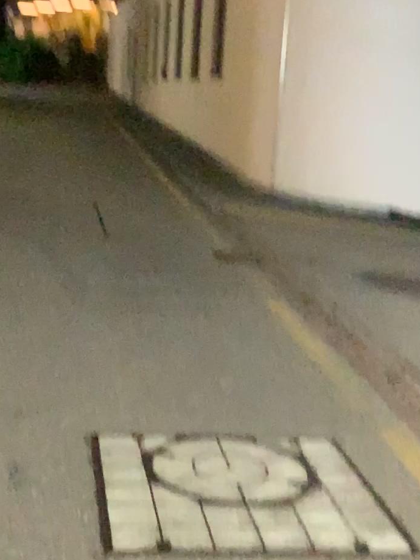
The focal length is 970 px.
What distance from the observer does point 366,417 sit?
4758 mm

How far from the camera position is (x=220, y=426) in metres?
4.49

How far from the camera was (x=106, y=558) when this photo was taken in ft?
10.4

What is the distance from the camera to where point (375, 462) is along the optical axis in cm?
418
